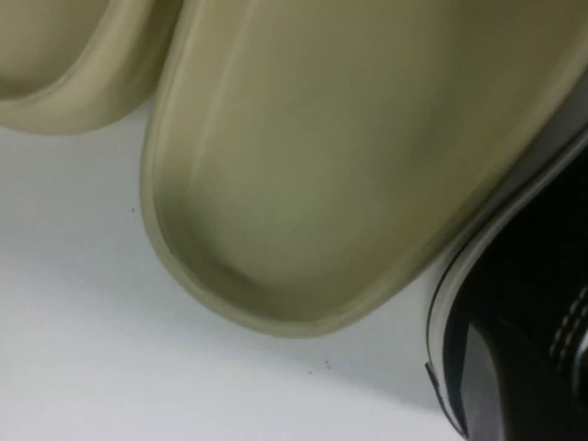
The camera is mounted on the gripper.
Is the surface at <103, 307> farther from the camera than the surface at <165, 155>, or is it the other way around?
The surface at <103, 307>
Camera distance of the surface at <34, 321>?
168 mm
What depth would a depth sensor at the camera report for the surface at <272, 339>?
165 mm
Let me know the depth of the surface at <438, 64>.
137 mm
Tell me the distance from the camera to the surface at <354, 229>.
143 mm
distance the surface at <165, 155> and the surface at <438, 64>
71 mm
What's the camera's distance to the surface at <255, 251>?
149 mm
